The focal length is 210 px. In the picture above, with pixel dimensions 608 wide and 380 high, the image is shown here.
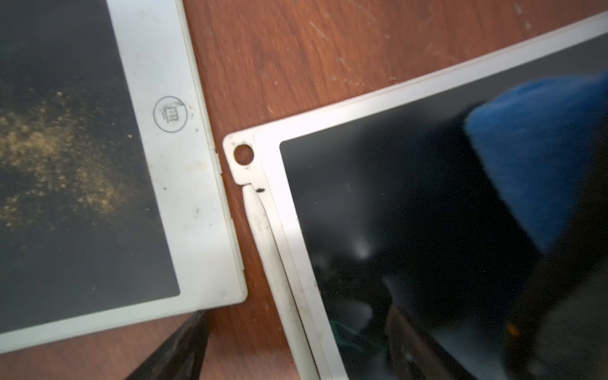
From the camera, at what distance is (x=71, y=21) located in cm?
8.4

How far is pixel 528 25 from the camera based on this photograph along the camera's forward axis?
0.093 meters

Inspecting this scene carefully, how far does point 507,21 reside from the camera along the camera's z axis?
93mm

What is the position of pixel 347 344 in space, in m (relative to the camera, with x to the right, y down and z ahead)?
(0.022, 0.064, 0.097)

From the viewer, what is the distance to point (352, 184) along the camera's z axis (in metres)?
0.092

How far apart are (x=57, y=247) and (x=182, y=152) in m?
0.065

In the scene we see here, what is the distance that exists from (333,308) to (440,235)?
0.057 metres

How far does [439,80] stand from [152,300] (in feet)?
0.502

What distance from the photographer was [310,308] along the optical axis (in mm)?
96

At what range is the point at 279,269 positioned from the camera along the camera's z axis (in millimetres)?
94

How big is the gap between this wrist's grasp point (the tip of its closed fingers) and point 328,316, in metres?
0.013

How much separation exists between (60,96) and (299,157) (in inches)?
3.87

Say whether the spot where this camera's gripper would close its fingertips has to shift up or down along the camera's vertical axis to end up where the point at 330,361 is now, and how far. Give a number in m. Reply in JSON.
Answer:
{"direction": "down", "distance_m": 0.021}

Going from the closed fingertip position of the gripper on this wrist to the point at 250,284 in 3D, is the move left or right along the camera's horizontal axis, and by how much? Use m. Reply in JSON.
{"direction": "left", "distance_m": 0.022}

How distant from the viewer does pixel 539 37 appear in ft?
0.305

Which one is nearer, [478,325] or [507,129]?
[507,129]

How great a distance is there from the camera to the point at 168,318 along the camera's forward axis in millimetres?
94

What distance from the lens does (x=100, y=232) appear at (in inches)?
3.53

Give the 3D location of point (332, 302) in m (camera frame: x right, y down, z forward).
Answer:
(0.015, 0.045, 0.095)

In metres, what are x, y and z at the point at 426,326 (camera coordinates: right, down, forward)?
(0.059, 0.056, 0.098)

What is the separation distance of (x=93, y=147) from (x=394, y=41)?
13.3 centimetres

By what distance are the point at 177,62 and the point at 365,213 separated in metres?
0.097

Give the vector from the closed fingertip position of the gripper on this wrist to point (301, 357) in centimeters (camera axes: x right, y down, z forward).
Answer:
(0.1, 1.9, 0.2)
